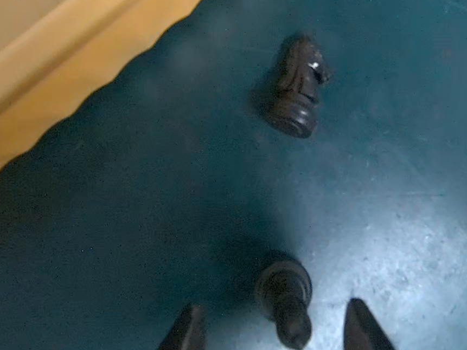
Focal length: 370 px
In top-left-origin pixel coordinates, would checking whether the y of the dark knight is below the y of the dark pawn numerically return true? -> yes
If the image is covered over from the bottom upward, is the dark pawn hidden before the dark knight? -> yes
